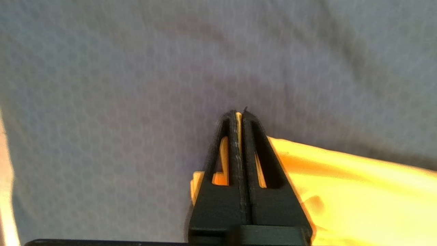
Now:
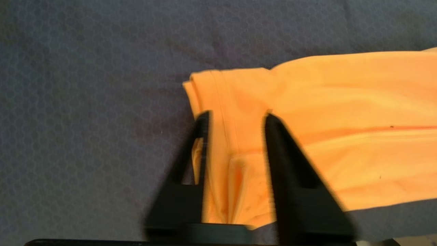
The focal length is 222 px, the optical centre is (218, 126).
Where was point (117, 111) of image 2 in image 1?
out of view
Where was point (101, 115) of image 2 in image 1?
out of view
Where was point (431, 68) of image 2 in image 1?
out of view
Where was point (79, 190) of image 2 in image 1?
out of view
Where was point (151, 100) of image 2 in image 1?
out of view
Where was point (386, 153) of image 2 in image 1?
out of view
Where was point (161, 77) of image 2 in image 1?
out of view
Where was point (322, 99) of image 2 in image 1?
out of view
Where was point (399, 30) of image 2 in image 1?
out of view
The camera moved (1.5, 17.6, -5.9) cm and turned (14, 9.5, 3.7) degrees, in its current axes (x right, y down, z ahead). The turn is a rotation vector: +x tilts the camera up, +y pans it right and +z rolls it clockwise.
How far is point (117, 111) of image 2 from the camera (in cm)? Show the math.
Same point in image 1: out of view, so can't triangulate
Estimated depth ≈ 17.2 cm
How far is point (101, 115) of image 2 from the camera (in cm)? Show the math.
Same point in image 1: out of view, so can't triangulate
Estimated depth ≈ 17.1 cm
